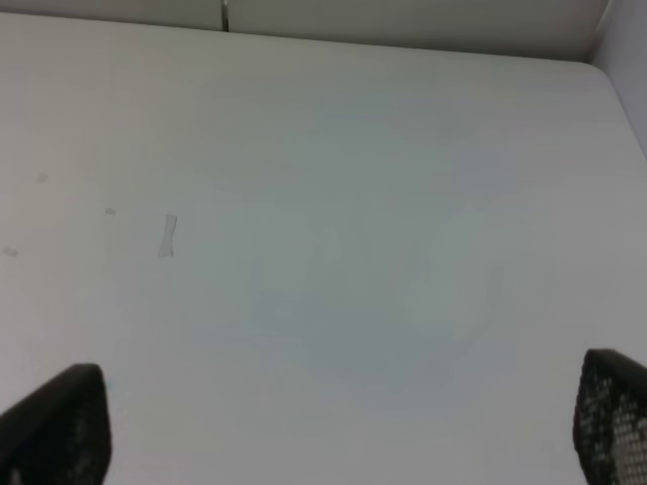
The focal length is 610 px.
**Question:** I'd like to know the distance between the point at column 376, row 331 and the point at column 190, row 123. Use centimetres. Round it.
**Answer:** 26 centimetres

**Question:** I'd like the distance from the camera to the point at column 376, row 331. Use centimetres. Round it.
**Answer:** 44 centimetres

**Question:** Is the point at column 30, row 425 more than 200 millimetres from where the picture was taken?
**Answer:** no

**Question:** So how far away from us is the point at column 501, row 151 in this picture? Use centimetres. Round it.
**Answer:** 58 centimetres

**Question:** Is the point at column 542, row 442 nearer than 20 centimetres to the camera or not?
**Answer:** no

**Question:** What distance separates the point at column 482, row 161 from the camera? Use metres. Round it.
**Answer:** 0.57 metres

